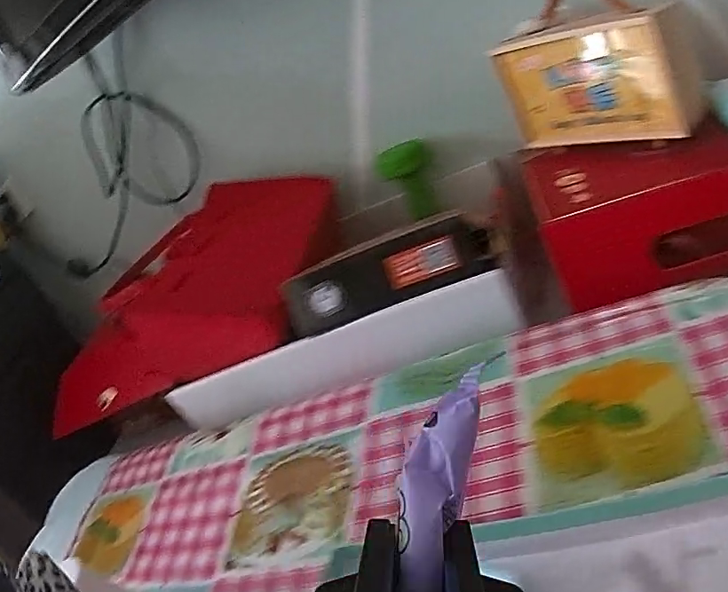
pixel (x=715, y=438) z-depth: 251mm
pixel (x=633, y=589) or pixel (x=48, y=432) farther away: Pixel (x=48, y=432)
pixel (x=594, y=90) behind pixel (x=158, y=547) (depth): 76mm
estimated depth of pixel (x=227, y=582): 354mm
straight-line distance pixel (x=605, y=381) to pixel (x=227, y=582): 305mm
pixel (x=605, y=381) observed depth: 330mm
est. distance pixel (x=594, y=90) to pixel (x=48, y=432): 904mm
